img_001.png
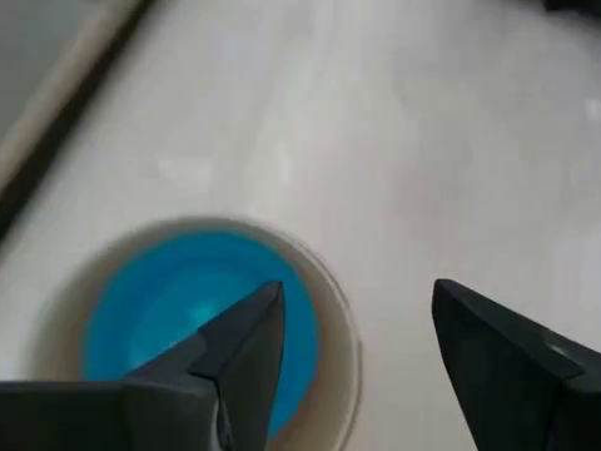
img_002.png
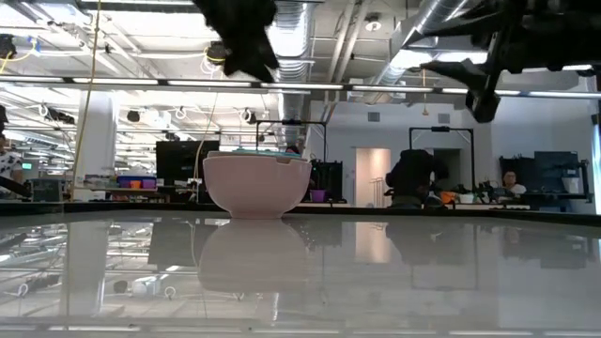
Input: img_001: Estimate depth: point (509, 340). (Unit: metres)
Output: 0.069
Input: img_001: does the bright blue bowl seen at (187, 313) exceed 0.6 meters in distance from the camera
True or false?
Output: False.
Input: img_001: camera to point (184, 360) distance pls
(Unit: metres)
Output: 0.065
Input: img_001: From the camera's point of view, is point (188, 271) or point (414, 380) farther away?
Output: point (414, 380)
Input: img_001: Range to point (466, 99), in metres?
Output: 0.409
